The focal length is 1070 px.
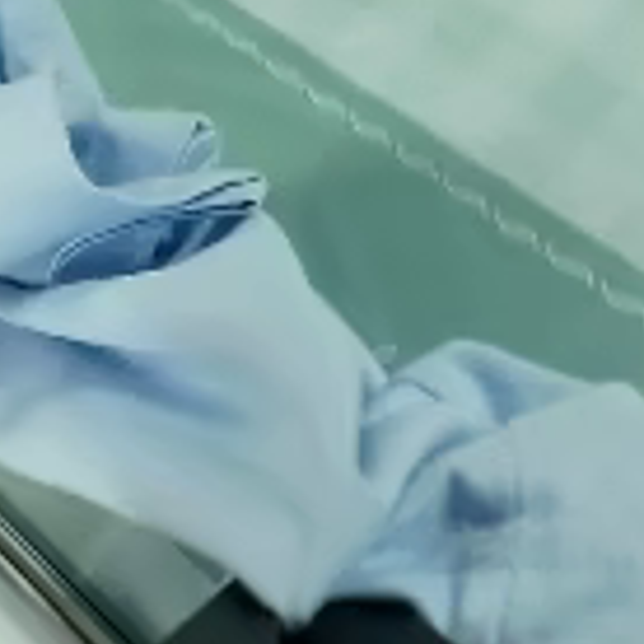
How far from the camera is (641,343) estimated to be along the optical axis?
544 millimetres

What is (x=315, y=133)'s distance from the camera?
62.5cm

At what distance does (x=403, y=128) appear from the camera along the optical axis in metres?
0.61

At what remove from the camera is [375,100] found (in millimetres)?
620

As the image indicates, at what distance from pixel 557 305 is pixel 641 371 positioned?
5.4cm

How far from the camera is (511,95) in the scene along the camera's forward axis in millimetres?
592

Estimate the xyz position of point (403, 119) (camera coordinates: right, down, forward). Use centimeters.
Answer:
(4.6, -11.5, 61.2)

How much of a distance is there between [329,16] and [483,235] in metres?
0.17

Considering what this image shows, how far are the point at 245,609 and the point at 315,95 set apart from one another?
50.6cm

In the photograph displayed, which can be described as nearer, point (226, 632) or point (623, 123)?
point (226, 632)

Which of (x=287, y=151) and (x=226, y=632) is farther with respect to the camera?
(x=287, y=151)

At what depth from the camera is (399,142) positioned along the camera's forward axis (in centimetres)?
60.9

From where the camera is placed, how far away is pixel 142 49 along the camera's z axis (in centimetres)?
67.7

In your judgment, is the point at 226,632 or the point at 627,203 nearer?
the point at 226,632

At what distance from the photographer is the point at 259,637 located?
14.9cm

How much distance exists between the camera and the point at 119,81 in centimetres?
67.6

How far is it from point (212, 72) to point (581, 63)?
218 mm

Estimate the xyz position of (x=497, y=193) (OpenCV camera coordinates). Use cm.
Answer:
(9.5, -6.9, 58.5)

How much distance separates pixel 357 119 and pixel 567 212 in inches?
5.24

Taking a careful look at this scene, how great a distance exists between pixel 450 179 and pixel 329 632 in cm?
45.9

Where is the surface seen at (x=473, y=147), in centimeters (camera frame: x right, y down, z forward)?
(8.3, -9.6, 59.4)
